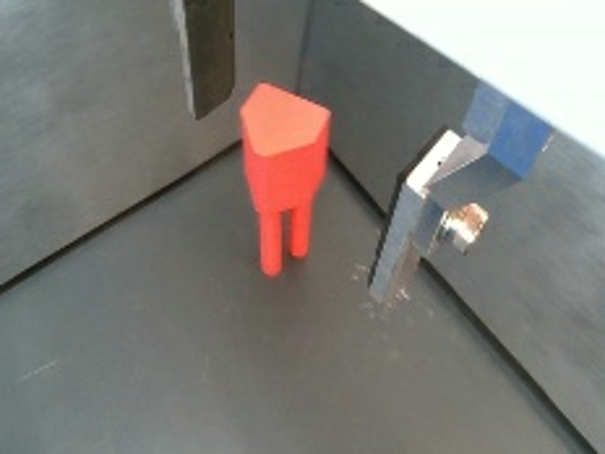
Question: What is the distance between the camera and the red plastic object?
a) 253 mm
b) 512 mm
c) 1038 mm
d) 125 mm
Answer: a) 253 mm

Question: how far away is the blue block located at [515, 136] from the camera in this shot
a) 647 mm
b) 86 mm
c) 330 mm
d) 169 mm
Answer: b) 86 mm

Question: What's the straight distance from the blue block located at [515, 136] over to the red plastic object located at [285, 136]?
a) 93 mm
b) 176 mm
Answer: b) 176 mm

